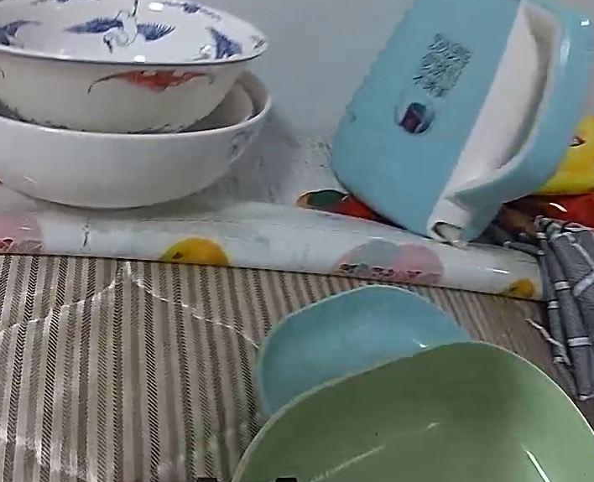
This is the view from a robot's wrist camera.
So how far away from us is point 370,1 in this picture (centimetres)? 41 cm
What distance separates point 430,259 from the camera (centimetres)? 34 cm
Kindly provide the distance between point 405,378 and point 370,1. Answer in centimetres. 36 cm
